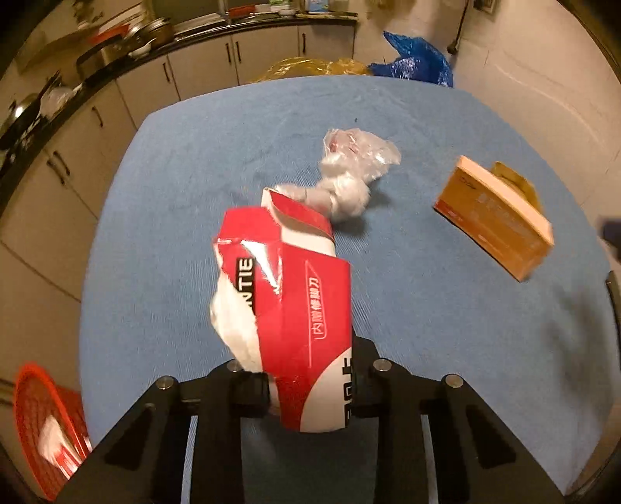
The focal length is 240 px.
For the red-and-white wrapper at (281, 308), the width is 0.046 m.
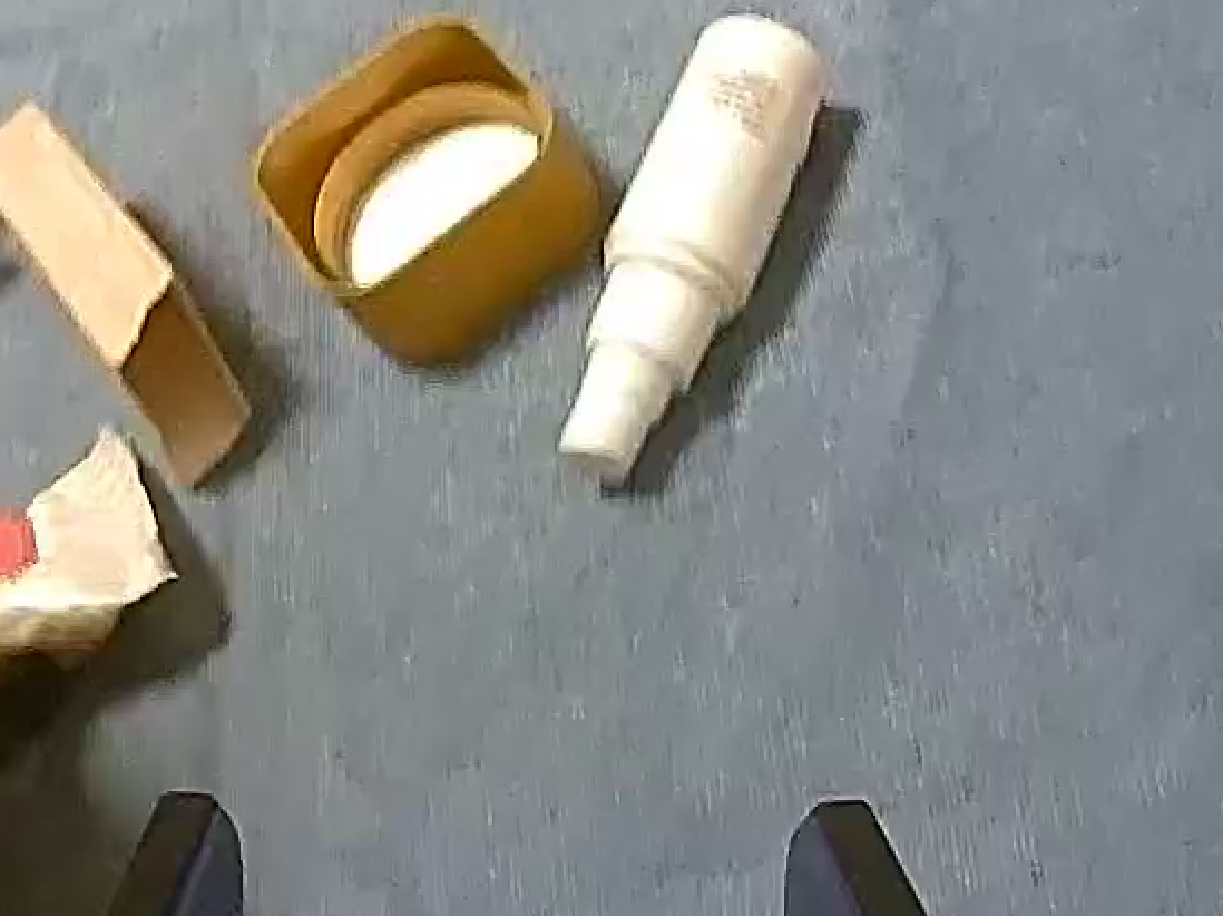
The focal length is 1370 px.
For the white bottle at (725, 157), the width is 0.030 m.
